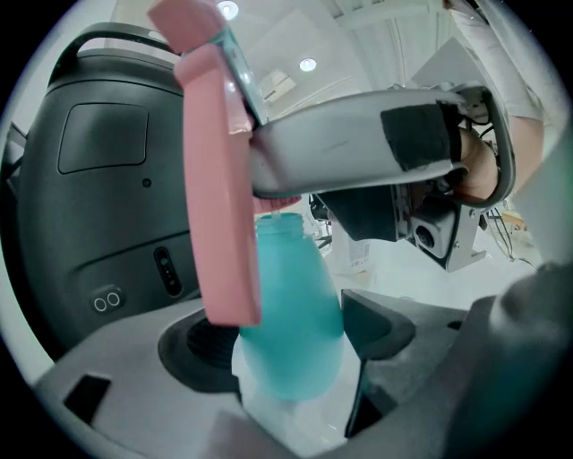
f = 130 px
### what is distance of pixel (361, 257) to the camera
roughly 22.4cm

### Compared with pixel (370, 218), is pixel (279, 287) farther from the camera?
no

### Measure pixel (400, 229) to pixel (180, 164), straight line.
roughly 35.7cm

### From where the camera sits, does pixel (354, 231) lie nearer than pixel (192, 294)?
yes

